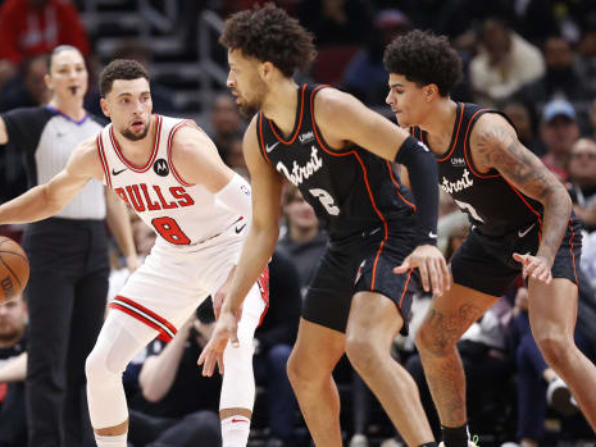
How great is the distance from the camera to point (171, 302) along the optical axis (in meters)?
11.3

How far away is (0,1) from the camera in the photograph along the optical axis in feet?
86.8

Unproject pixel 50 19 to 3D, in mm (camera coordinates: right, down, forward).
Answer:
(-2584, -2129, 23332)

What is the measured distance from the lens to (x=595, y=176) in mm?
17955

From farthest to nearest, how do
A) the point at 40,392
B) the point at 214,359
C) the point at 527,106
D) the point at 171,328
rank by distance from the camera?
the point at 527,106 > the point at 40,392 > the point at 171,328 > the point at 214,359

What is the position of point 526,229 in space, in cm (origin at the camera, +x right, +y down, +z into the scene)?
(113, 3, 1100)

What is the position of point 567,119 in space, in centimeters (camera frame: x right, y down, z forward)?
(240, -93, 1989)

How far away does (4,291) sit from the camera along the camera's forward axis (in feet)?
38.6

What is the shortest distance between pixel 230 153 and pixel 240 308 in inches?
397

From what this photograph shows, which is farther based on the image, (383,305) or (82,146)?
(82,146)

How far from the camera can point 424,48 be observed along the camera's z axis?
34.0 ft

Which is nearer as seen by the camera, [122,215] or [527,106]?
[122,215]

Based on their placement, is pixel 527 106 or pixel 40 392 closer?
pixel 40 392

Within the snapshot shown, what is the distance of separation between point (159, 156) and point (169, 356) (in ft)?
12.9

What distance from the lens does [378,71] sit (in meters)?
22.7

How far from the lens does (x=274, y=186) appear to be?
406 inches

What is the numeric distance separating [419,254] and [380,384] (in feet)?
2.16

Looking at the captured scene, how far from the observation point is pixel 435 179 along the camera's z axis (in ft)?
30.8

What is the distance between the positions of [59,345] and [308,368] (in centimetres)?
347

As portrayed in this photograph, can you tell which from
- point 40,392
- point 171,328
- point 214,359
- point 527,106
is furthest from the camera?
point 527,106

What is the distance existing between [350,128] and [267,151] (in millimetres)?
711

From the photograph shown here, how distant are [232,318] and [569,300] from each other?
174cm

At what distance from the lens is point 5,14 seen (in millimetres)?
23495
